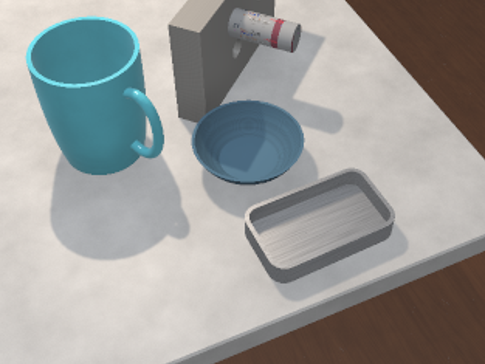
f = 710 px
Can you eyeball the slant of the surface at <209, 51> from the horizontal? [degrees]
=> 90
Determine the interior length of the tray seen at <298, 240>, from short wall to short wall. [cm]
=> 11.6
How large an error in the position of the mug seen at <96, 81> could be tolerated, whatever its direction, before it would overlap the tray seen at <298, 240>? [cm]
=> 9.5
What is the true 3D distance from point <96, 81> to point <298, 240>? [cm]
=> 22.2
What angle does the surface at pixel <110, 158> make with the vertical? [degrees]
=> 8
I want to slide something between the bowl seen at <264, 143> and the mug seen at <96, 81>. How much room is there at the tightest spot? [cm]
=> 3.0
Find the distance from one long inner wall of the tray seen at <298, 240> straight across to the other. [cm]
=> 6.5
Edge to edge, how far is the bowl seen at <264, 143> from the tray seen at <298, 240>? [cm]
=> 1.7
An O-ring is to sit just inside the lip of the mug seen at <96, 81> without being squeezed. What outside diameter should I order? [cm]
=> 8.9
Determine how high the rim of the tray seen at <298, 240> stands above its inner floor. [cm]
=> 1.8
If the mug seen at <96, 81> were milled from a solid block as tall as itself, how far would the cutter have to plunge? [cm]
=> 11.8
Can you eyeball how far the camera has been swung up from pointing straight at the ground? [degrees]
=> 40
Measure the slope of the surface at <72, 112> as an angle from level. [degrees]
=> 89
